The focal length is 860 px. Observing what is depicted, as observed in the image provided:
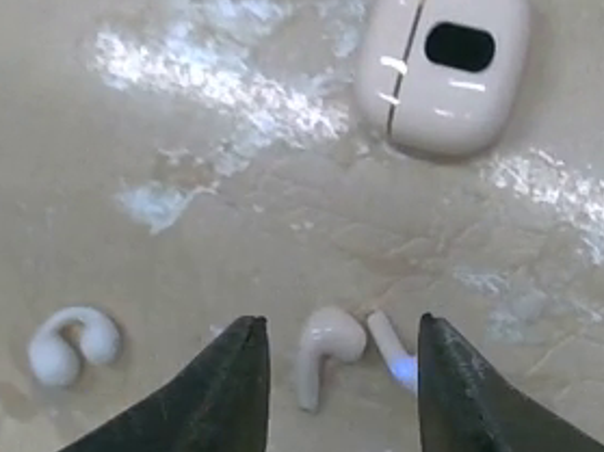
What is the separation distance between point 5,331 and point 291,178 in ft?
0.35

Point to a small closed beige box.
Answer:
[444,55]

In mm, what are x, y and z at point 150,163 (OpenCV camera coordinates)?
(-48, -20, 273)

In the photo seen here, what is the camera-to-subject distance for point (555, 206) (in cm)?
23.9

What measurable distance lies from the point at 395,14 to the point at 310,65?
1.49 inches

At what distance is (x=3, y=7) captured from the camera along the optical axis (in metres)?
0.29

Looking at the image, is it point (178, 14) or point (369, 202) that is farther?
point (178, 14)

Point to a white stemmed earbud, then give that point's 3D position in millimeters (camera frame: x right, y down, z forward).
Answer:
(327,347), at (8, 34, 240)

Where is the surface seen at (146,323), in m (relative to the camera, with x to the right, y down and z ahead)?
(-0.048, 0.030, 0.268)

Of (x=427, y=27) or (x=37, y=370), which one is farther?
(x=37, y=370)

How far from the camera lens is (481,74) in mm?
225

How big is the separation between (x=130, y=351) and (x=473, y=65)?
13.5 centimetres

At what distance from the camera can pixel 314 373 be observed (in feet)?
0.80

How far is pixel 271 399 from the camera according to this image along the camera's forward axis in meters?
0.26

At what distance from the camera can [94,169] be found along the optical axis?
10.94 inches

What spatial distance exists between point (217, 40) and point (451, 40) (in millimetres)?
80

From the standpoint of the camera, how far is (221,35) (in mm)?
271

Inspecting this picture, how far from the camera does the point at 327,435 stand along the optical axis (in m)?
0.25

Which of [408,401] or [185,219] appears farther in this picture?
[185,219]
